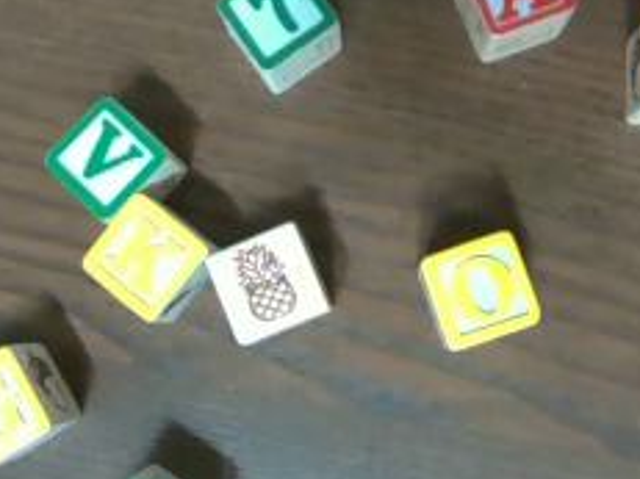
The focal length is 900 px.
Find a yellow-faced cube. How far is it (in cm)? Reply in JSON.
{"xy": [475, 278], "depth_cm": 27.5}
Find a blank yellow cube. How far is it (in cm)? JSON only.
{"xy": [6, 405], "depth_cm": 28.0}
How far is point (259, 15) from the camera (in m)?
0.290
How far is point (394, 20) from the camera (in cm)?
31.7
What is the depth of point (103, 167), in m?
0.287
